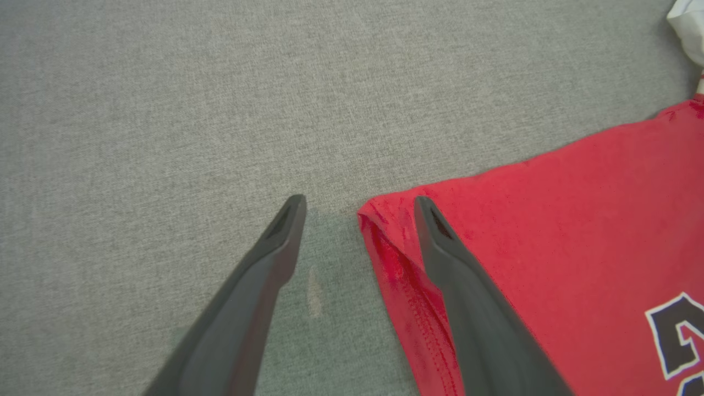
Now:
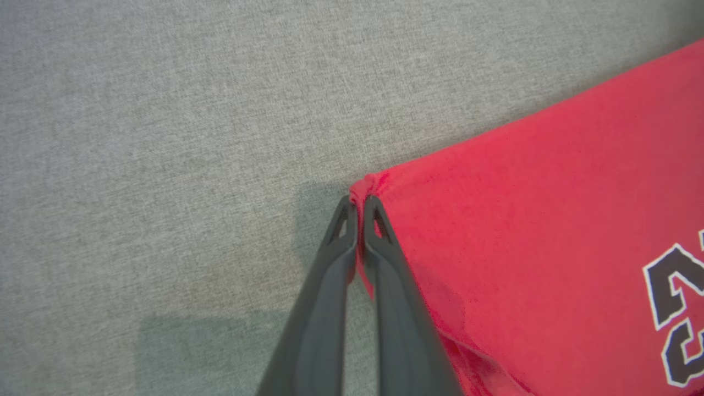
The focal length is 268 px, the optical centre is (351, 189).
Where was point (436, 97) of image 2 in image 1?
[432, 127]
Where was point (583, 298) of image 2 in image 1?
[576, 320]
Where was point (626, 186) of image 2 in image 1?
[618, 211]
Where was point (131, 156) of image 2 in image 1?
[163, 173]
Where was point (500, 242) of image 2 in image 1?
[491, 261]
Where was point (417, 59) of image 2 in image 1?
[415, 94]
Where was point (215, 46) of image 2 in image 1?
[240, 82]
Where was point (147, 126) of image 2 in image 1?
[179, 148]
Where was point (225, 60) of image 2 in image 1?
[248, 94]
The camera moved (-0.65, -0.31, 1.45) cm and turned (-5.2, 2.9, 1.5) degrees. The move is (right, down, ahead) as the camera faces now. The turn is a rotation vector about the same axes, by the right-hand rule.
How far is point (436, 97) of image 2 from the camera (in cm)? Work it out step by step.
In image 1: (432, 127)
Lens distortion: small
Without the rotation = (432, 127) rotated by (5.2, -2.9, -1.5) degrees = (417, 100)
Disparity in x = 417 − 436 = -19 px
Pixels from centre = 417 − 351 = 66 px
Depth = (focal length × move right − pixels from centre × move ahead) / disparity = (268 × (-0.65) − 66 × 1.45) / (-19) = (-174.2 − 95.7) / (-19) = -269.9 / (-19) = 14.2 cm
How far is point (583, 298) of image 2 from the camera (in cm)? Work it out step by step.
In image 1: (576, 320)
Lens distortion: too large to triangulate
Depth by eye ≈ 13.4 cm
